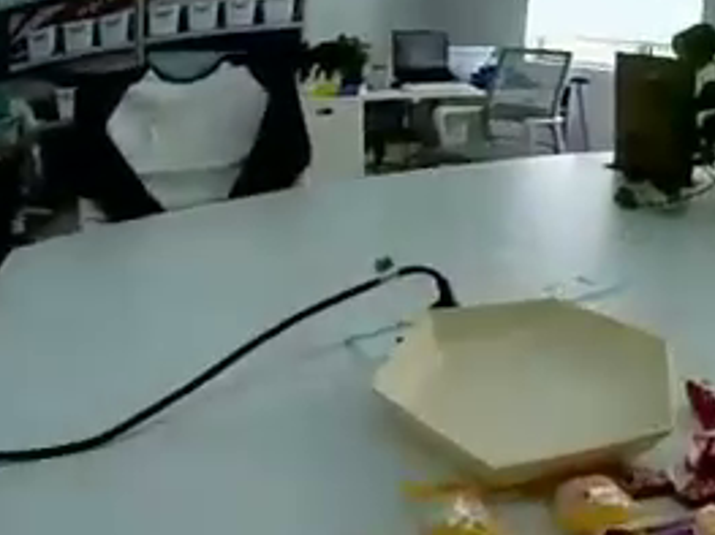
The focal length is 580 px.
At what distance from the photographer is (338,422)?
1.288ft

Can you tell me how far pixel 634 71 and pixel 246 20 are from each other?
4.111m

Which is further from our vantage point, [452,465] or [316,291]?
[316,291]

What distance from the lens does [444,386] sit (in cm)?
40.9

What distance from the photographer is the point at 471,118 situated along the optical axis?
2.839 meters

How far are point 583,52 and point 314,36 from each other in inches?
91.14

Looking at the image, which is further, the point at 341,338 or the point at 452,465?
the point at 341,338

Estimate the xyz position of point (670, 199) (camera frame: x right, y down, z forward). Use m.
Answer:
(0.507, -0.120, 0.836)

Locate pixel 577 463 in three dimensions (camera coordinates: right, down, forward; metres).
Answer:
(0.120, 0.112, 0.294)

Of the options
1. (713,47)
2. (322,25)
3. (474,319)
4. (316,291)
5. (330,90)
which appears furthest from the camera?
(322,25)

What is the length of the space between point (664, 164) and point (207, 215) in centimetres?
79.7

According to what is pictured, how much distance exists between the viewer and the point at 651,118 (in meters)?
0.904

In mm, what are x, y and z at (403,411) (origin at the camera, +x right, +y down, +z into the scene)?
(26, 88, 346)

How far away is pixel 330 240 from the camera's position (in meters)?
0.751

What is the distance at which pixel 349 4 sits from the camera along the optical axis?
464.5 centimetres

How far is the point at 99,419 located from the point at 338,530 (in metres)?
0.232

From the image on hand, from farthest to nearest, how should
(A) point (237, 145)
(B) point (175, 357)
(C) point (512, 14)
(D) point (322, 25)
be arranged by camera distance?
(D) point (322, 25) → (C) point (512, 14) → (A) point (237, 145) → (B) point (175, 357)

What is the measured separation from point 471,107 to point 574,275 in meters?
2.403

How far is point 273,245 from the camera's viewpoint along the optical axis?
75.5cm

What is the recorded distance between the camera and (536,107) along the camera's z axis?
8.636 ft

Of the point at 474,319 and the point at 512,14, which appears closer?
the point at 474,319

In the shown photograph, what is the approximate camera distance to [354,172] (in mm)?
2875

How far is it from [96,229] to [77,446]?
0.634 meters
